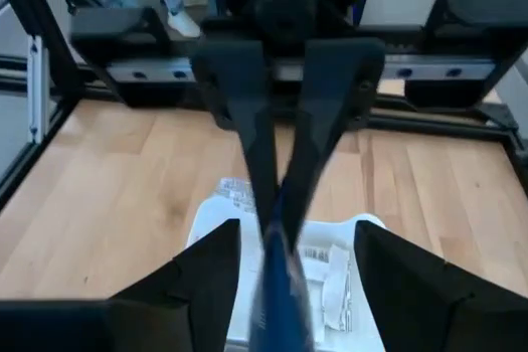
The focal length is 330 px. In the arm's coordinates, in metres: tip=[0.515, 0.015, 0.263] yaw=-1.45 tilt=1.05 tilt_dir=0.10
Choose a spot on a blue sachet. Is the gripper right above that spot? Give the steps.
Blue sachet: at (278, 287)
Going straight down, the gripper lands at: (300, 245)
Gap right in the picture ≈ -0.008 m
Gap up in the picture ≈ -0.014 m
Picture right, in the arm's axes = (cos(yaw), sin(yaw)) = (cos(-1.45), sin(-1.45)) = (0.121, -0.993)
Picture up, in the arm's axes = (-sin(yaw), cos(yaw)) = (0.993, 0.121)
Move = gap right × picture right + gap up × picture up = -0.008 × (0.121, -0.993) + (-0.014) × (0.993, 0.121) = (-0.015, 0.006) m
Goal = tip + move = (0.515, 0.015) + (-0.015, 0.006) = (0.500, 0.021) m
Distance to move = √((-0.015)² + 0.006²) = 0.016 m
Lined up (within 0.02 m)? 0.016 < 0.02, so yes
